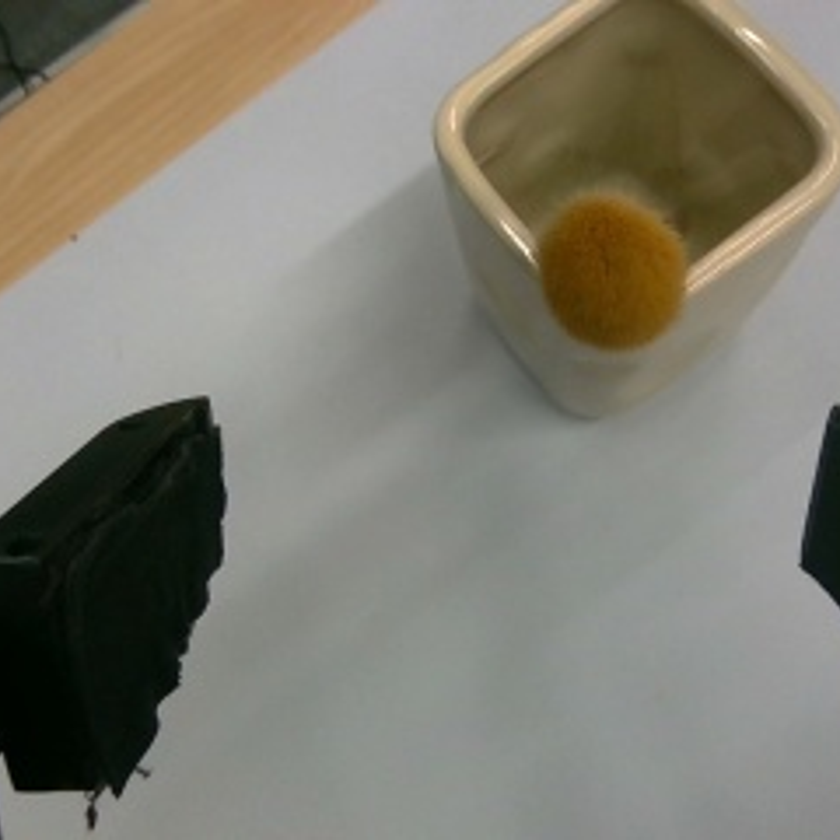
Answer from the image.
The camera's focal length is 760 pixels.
Which direction, left or right, would you tug the cream square cup to get it nearer the middle of the image?
Left.
Is a small rightward camera yaw a good way to centre the cream square cup?
Yes.
